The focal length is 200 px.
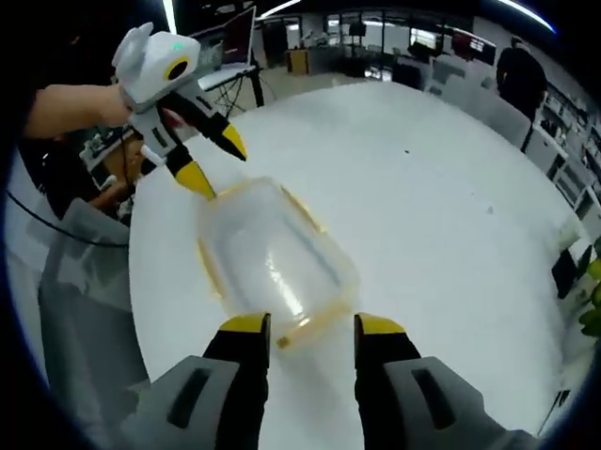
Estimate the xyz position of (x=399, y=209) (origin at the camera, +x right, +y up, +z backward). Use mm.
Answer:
(143, 22, -265)

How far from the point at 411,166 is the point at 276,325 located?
1.128ft

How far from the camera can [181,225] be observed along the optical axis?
0.305 metres

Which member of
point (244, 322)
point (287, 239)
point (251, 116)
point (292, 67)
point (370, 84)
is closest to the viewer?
point (244, 322)

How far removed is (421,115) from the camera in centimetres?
47.6

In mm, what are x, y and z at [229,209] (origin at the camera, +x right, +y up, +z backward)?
(-116, 24, -309)

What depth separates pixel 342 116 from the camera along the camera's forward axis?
1.547 feet

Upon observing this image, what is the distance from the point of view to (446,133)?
0.400 meters

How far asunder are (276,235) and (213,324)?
0.470 feet

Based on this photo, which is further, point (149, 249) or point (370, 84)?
point (370, 84)

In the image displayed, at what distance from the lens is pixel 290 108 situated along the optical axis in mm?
550

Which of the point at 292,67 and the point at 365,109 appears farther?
the point at 292,67

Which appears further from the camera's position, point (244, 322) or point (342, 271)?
point (342, 271)

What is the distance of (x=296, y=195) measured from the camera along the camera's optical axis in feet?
1.000

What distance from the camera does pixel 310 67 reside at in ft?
12.409

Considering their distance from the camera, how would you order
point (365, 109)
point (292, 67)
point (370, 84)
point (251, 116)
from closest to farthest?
point (365, 109)
point (251, 116)
point (370, 84)
point (292, 67)

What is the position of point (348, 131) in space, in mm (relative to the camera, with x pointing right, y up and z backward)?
(108, 214, -414)

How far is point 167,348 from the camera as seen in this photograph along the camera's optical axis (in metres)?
0.182

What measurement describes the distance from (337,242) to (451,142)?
0.436 m

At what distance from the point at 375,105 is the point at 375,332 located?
0.648 meters

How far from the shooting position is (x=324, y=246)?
9.69 inches

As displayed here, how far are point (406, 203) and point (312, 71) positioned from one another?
524.8 cm

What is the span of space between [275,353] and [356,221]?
7.65 inches
